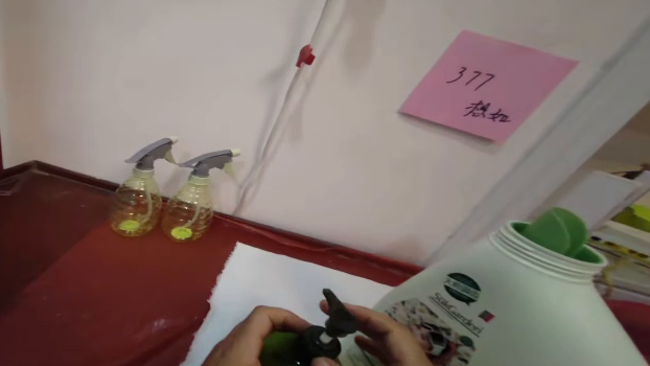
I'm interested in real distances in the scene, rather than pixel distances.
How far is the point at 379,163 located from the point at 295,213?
0.17 metres

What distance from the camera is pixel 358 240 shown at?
61.5cm

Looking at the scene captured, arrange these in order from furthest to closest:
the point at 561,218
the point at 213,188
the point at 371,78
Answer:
the point at 213,188
the point at 371,78
the point at 561,218

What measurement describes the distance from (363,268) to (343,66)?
41.2 cm

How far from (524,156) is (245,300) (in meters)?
0.45

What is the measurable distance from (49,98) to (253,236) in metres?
0.47

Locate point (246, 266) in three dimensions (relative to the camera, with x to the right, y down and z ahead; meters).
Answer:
(-0.116, 0.160, 0.478)

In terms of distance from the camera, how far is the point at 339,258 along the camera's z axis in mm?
587

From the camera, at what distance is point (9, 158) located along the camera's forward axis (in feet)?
1.66

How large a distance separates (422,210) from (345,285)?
0.19 metres

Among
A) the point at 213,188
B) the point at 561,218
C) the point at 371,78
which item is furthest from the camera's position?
the point at 213,188

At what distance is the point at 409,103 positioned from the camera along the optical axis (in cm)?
48.4

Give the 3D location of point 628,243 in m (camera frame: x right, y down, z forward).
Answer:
(0.518, 0.138, 0.799)

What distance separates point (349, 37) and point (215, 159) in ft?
0.89

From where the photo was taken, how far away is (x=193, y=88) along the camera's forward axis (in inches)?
17.73

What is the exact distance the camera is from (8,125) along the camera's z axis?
1.545 feet

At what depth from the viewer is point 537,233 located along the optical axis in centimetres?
28.8

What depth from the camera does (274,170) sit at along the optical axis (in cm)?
52.6

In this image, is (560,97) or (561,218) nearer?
(561,218)

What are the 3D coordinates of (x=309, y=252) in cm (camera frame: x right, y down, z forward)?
(-3.1, 14.9, 56.8)

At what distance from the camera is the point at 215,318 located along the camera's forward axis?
1.212 ft

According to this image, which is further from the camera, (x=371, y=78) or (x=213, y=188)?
(x=213, y=188)
